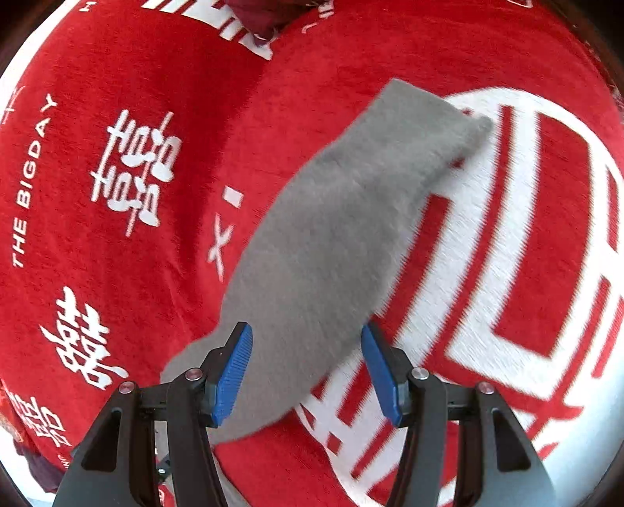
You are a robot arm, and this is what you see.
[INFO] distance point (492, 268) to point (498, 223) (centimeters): 2.0
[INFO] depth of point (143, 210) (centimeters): 28.4
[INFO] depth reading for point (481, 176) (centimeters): 8.6
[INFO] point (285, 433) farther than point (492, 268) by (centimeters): 8.7
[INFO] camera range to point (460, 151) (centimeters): 9.1
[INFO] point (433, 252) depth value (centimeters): 10.0
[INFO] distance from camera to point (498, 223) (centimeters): 8.0
